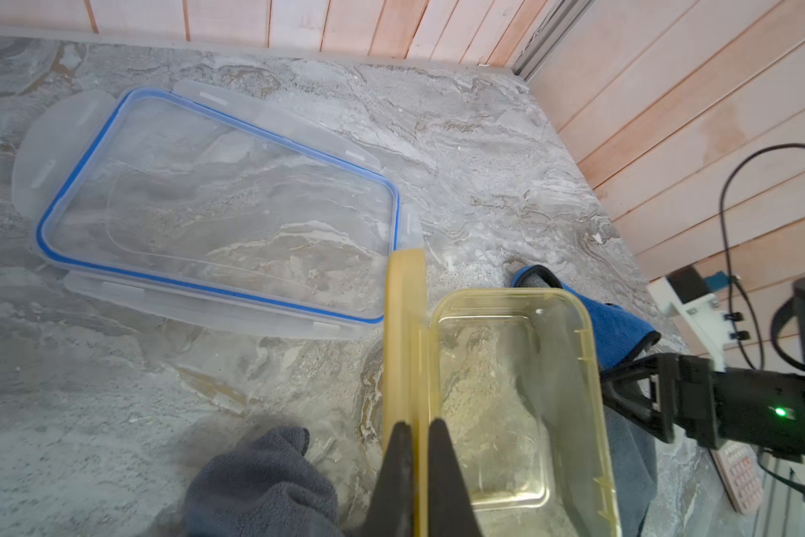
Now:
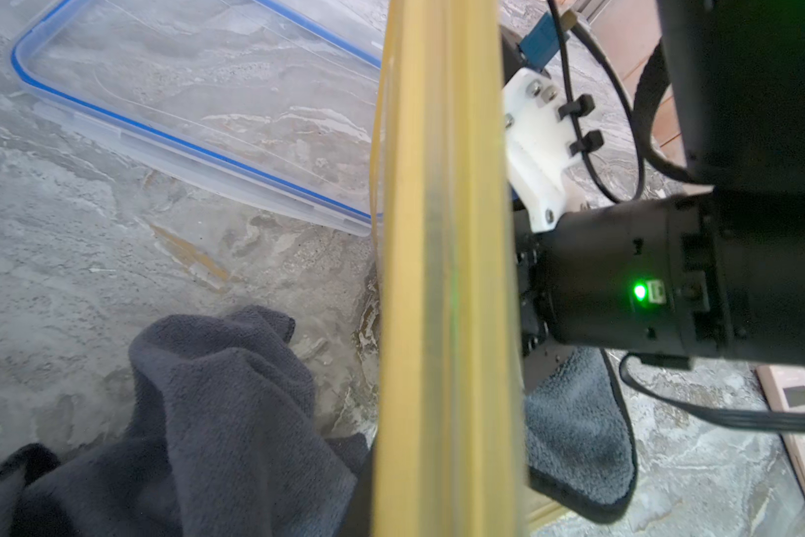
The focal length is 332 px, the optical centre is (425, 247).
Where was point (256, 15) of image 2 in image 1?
[241, 141]
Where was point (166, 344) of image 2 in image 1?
[221, 491]
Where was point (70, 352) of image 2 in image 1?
[123, 501]
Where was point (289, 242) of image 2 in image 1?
[294, 356]
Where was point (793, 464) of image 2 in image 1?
[714, 459]
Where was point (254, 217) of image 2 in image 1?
[262, 339]
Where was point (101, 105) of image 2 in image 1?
[117, 261]
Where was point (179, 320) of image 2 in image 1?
[222, 462]
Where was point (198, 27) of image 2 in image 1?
[192, 164]
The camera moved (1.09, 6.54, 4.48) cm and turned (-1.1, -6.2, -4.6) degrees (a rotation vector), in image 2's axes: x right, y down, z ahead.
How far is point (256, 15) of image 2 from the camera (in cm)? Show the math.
In image 1: (241, 141)
Lens distortion: small, but non-square pixels can throw off triangulation
Estimated depth ≈ 25.9 cm
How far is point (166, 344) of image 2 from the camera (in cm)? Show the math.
In image 1: (221, 491)
Lens distortion: small, but non-square pixels can throw off triangulation
Estimated depth ≈ 13.7 cm
